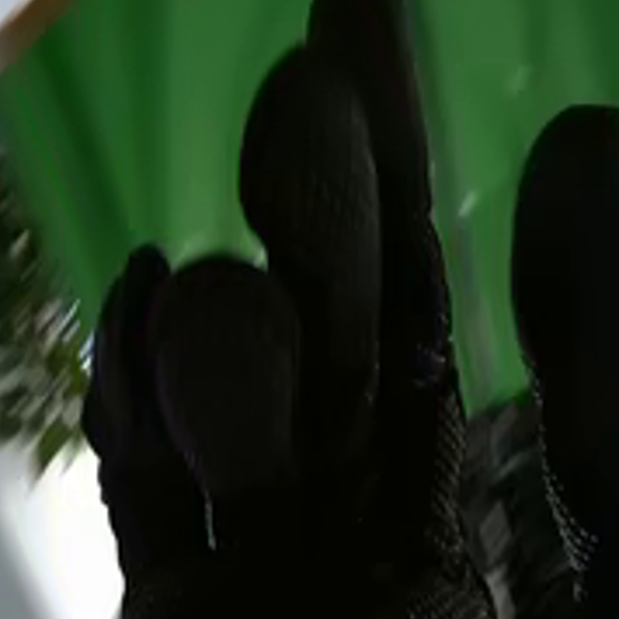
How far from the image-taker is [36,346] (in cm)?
240.8

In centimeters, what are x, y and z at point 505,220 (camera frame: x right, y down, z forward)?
(63.8, -16.2, 129.9)

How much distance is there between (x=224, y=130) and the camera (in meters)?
1.260

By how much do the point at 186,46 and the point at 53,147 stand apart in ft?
1.534

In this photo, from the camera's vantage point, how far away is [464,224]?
51.75 inches

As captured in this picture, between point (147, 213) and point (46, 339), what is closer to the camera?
point (147, 213)

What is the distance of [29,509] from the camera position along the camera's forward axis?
2.531m

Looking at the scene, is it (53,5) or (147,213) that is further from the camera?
(147,213)

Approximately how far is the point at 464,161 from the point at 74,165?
1252mm

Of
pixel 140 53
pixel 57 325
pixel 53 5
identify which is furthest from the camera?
pixel 57 325

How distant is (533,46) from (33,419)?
289.0 centimetres

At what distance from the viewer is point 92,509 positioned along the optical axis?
3011 millimetres

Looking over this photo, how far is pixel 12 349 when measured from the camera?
2.392 metres

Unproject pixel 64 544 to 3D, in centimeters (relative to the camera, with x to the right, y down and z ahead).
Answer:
(-176.3, 94.8, 271.9)

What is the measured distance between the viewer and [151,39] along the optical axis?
1.193 metres

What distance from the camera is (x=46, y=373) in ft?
7.996

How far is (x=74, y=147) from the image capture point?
1.242 m

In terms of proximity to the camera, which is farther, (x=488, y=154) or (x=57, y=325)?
(x=57, y=325)

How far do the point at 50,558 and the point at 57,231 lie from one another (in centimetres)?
198.2

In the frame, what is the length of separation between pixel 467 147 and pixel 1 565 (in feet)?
9.740

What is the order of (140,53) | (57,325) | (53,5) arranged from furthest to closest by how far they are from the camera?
(57,325)
(140,53)
(53,5)

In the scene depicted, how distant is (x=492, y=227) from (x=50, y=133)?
1.431 meters

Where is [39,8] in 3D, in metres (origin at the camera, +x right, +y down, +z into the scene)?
(-0.244, -0.153, 0.353)
